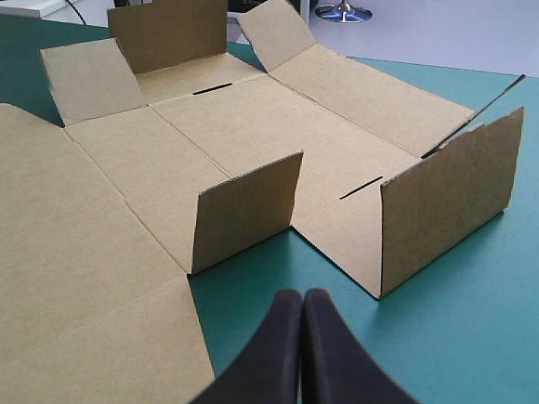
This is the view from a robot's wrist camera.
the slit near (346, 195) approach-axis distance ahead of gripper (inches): 12
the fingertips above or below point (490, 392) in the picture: above
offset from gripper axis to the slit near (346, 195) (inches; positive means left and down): (-2, 3)
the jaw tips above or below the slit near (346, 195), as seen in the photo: below
